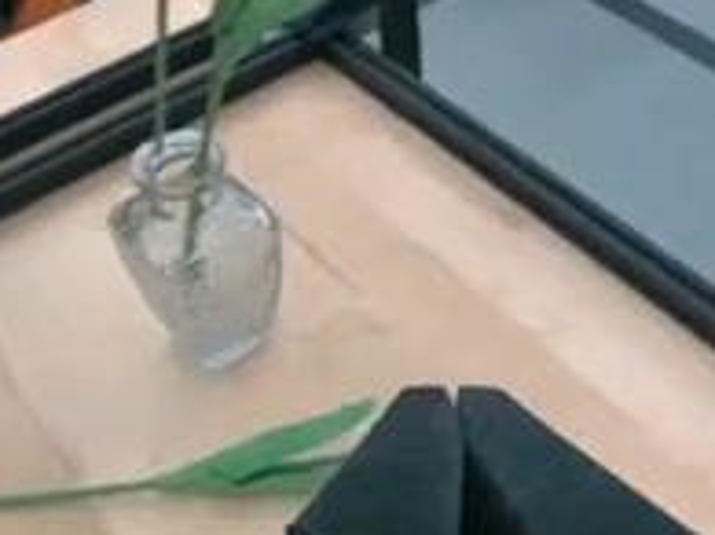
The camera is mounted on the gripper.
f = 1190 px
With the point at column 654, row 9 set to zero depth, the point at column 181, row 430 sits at -1.72 m.
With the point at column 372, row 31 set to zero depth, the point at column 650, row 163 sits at 1.16 m.
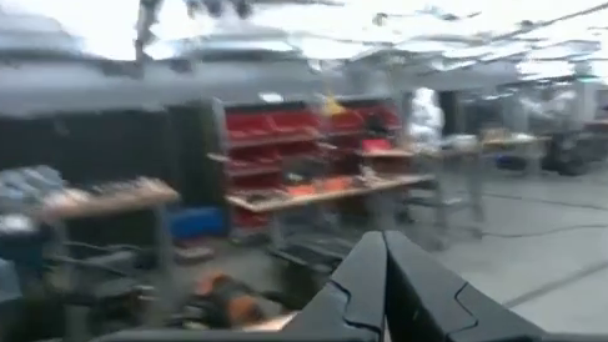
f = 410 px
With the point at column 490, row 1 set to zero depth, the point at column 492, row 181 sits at 1.59 m.
